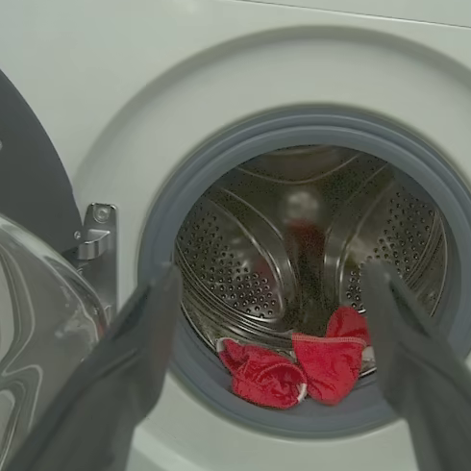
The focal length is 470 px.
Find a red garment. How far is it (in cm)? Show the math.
Location: (266, 376)
Edge pixels: (224, 363), (305, 391)
Size in the image = √((305 - 224)² + (391 - 363)²) = 86 px
Actual size ≈ 9.4 cm
Depth = focal length · actual size / size in the image = 470 · 9.4 / 86 = 51.4 cm
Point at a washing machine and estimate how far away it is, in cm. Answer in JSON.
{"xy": [352, 61], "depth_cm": 38.0}
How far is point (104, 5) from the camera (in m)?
0.363
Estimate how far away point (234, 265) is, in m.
0.782
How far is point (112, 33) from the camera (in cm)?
36.8
